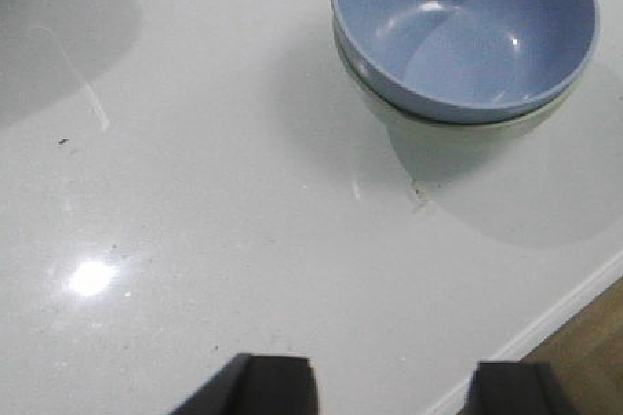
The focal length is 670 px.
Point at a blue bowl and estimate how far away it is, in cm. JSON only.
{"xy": [459, 35], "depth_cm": 39.6}
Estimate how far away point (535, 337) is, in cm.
33.8
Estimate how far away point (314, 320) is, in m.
0.34
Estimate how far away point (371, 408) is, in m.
0.32
